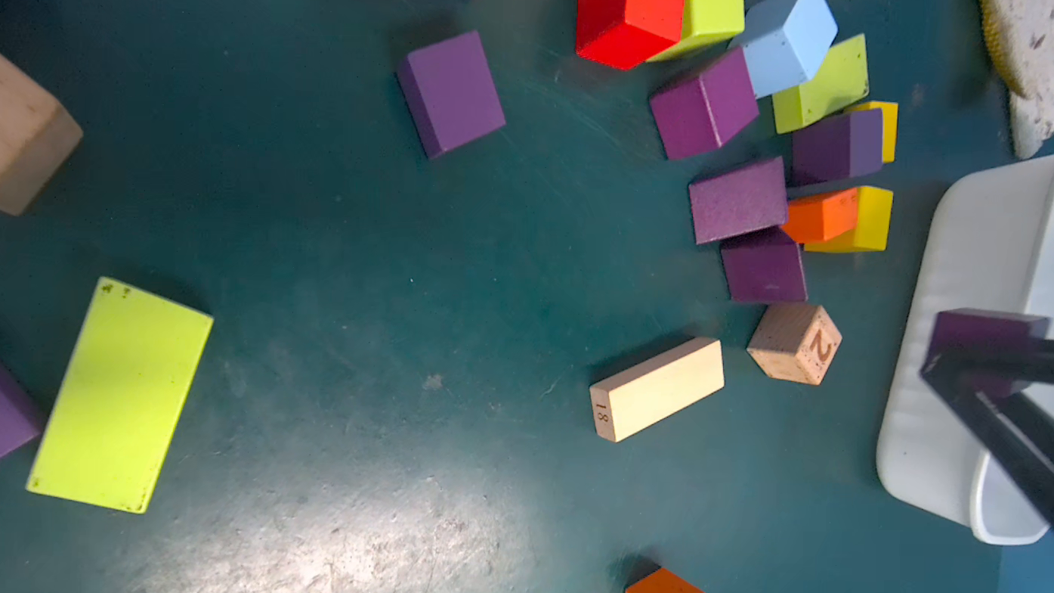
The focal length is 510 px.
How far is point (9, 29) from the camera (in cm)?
13.4
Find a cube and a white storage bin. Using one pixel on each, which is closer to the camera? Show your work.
Cube: at (454, 91), depth ~ 17.5 cm
White storage bin: at (1037, 246), depth ~ 29.7 cm
Comparison: 17.5 < 29.7
Answer: cube
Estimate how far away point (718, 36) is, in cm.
21.2
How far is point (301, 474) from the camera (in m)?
0.187
